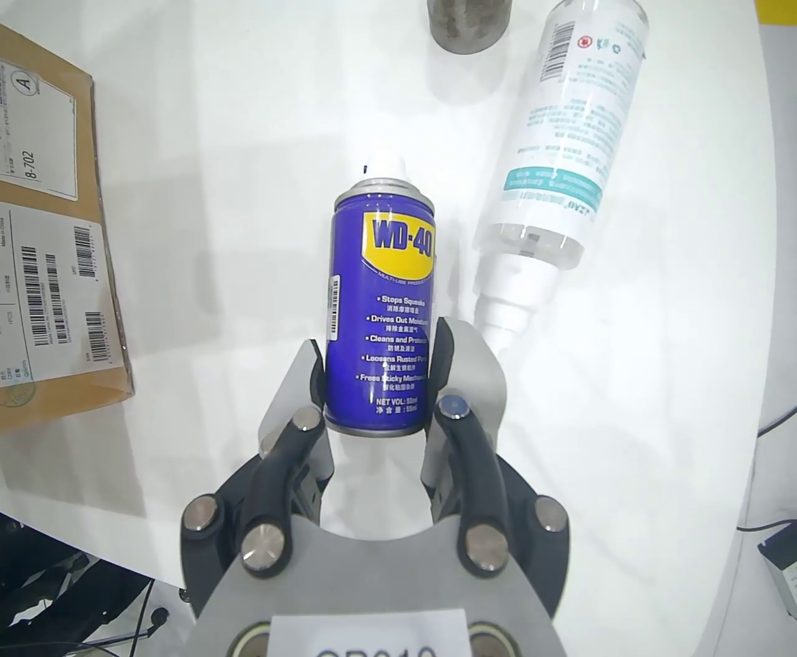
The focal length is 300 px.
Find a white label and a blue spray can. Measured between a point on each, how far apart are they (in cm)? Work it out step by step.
White label: pixel (561, 142), depth ≈ 10.2 cm
Blue spray can: pixel (380, 305), depth ≈ 10.8 cm
Offset across the image ≈ 8.6 cm
Depth offset = 10.8 - 10.2 = 0.6 cm
Straight-line distance = √(offset across the image² + depth offset²) = √(8.6² + 0.6²) = 8.6 cm
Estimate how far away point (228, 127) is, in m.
0.176
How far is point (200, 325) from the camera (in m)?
0.194
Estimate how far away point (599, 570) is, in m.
0.151
